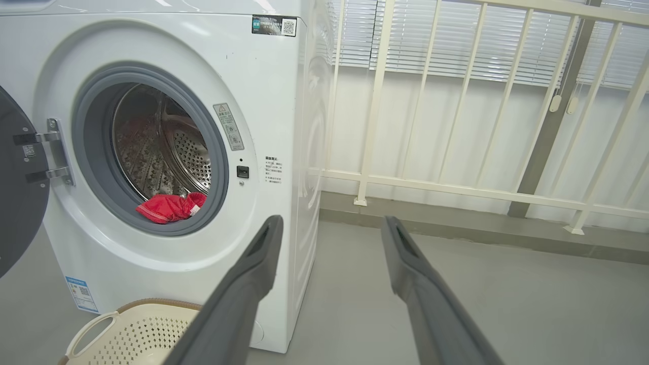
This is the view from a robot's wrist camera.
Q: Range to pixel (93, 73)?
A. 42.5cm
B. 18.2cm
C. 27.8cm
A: A. 42.5cm
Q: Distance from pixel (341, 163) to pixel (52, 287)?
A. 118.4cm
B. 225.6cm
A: A. 118.4cm
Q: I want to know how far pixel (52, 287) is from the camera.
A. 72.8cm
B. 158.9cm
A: A. 72.8cm
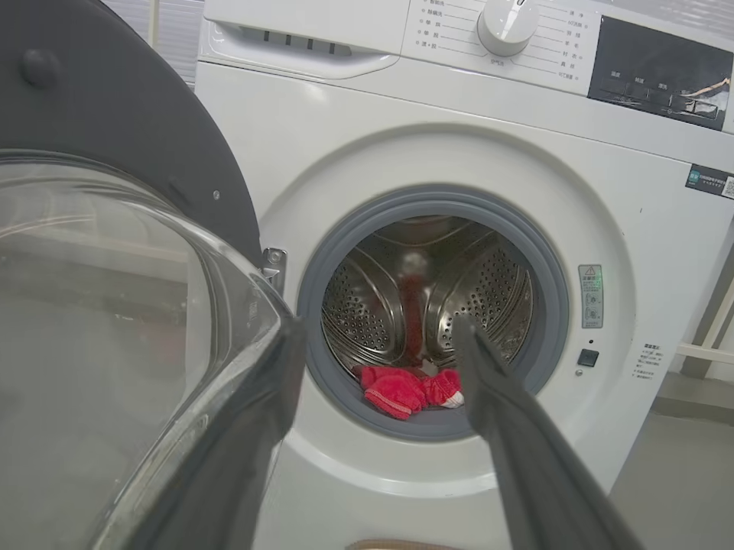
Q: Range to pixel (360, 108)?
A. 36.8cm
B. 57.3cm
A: A. 36.8cm
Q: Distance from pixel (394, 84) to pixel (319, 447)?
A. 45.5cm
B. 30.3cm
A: A. 45.5cm
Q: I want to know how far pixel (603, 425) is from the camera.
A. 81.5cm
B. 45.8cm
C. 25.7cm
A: B. 45.8cm
